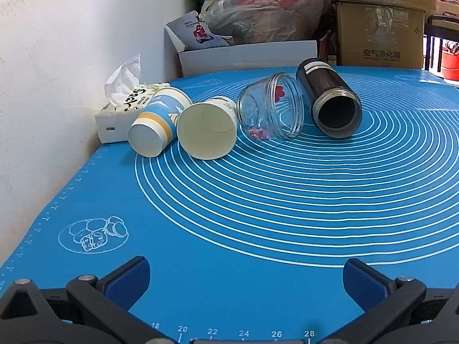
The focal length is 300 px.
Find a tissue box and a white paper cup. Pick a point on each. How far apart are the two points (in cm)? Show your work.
Tissue box: at (121, 109), depth ≈ 38.5 cm
White paper cup: at (209, 127), depth ≈ 31.8 cm
Gap in the image plane ≈ 14.6 cm
Depth gap = 38.5 - 31.8 = 6.7 cm
Distance = √(gap in the image plane² + depth gap²) = √(14.6² + 6.7²) = 16.1 cm
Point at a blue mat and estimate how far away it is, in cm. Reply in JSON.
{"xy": [288, 232], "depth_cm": 22.8}
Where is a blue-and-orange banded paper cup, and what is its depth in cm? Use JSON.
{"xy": [157, 121], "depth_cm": 33.7}
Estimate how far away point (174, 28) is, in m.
0.663
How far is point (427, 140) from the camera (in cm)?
32.6
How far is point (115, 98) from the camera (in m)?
0.389
